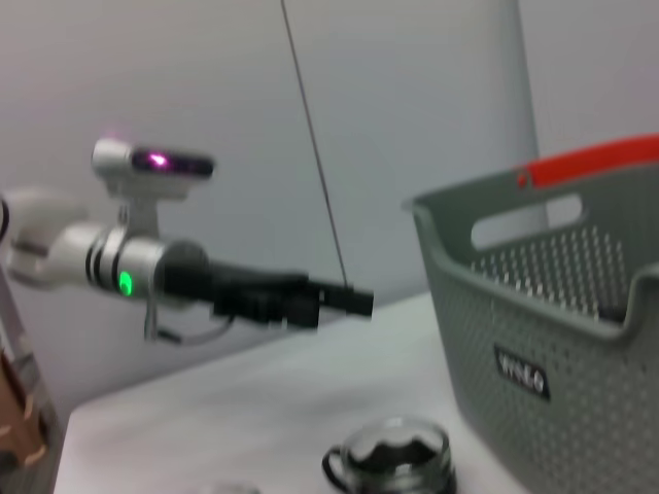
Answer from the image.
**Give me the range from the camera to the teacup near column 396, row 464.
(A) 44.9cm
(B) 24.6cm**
(A) 44.9cm

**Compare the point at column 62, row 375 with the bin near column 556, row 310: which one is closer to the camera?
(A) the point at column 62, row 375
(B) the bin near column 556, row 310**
(B) the bin near column 556, row 310

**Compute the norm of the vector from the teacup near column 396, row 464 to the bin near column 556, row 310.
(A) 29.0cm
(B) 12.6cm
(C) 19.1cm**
(C) 19.1cm

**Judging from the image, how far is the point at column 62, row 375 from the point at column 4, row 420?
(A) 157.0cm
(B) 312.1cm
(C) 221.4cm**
(A) 157.0cm

